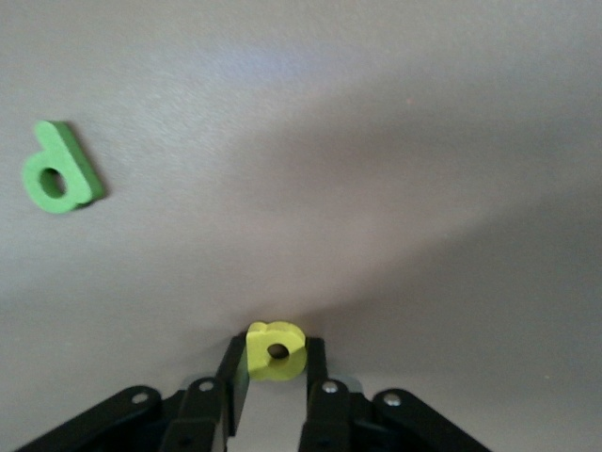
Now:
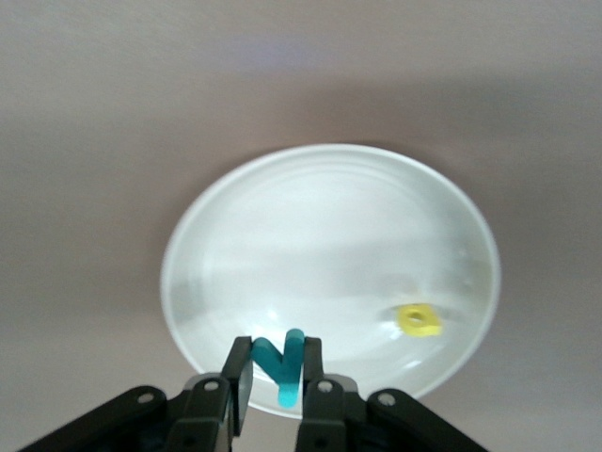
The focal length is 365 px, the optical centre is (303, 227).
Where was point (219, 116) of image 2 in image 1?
out of view
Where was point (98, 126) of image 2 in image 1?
[576, 28]
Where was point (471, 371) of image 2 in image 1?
out of view
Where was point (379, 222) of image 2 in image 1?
out of view
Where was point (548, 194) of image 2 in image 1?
out of view
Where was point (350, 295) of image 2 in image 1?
out of view
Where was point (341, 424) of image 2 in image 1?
on the gripper
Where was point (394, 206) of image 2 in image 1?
out of view
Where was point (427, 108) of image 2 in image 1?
out of view
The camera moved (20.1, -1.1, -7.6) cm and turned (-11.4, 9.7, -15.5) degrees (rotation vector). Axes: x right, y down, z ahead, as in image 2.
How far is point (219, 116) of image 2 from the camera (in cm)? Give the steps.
Match in image 1: out of view, so can't triangulate
Estimated depth ≈ 19.6 cm
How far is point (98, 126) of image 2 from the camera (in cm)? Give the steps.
Match in image 1: (576, 28)
Lens distortion: small
Without the rotation = (576, 28) rotated by (11.4, -9.7, 15.5) degrees = (563, 31)
Parallax in x = 563 − 98 = 465 px
Pixels from centre = 563 − 303 = 260 px
Depth = (focal length × move right − pixels from centre × move ahead) ÷ parallax = (365 × 20.1 − 260 × (-7.6)) ÷ 465 = (7336.5 − (-1976)) ÷ 465 = 9312.5 ÷ 465 = 20.0 cm
